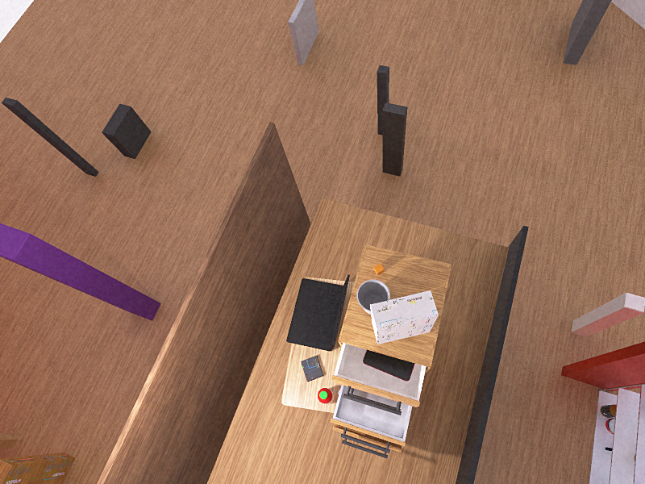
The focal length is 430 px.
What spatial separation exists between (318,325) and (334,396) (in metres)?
0.308

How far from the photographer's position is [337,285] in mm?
1985

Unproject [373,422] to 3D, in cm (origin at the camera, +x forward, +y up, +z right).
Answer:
(150.2, -62.9, 17.9)

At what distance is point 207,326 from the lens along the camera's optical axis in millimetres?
1663

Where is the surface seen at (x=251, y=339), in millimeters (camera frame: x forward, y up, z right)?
(2170, -490, -360)

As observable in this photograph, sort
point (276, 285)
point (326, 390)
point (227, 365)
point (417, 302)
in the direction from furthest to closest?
point (276, 285) → point (227, 365) → point (326, 390) → point (417, 302)

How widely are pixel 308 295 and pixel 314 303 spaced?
4.7 centimetres

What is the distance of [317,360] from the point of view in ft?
6.080

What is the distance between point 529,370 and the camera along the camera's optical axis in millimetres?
2609

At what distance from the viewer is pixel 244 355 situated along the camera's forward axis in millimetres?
2146

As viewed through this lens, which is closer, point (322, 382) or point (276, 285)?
point (322, 382)

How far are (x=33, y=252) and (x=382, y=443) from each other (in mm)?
1739

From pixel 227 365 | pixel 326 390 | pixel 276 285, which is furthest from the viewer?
pixel 276 285

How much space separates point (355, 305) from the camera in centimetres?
126.2

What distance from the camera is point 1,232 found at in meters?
1.956

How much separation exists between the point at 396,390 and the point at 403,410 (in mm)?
275

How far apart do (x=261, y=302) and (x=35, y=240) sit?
1.074m

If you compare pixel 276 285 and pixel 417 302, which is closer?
pixel 417 302

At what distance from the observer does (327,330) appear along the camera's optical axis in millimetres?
1911

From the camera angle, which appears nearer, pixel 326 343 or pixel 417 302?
pixel 417 302

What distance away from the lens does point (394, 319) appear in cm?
101.8

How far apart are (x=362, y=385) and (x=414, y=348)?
0.177 m

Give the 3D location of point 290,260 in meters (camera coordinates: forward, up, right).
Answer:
(2.428, -0.102, -0.180)
